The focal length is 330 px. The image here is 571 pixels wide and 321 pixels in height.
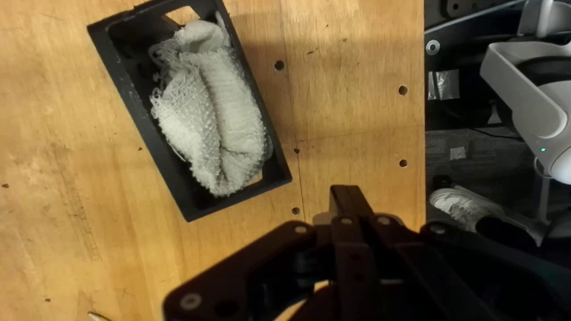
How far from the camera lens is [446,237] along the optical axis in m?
0.115

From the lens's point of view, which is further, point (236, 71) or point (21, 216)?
point (21, 216)

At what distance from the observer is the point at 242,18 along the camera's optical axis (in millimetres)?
319

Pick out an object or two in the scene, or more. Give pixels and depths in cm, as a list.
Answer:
- white cloth (207,111): 21.5 cm

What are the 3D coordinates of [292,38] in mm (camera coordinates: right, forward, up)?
(6, 327, 125)

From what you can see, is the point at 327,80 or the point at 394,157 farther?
the point at 394,157

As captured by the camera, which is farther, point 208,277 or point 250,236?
point 250,236

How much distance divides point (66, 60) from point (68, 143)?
0.082 meters

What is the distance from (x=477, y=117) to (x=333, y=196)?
1.374 ft

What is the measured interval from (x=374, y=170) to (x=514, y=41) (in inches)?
8.11

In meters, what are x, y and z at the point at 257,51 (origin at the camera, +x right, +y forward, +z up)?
(-0.029, 0.328, 0.112)

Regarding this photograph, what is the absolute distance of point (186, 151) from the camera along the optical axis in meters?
0.220

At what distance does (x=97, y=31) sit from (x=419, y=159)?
1.061 ft

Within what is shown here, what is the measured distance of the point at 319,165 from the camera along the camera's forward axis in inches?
14.28

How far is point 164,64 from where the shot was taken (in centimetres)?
25.2

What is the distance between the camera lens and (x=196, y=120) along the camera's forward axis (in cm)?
21.0

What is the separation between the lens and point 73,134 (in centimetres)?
33.4

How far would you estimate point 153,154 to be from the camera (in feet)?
0.685
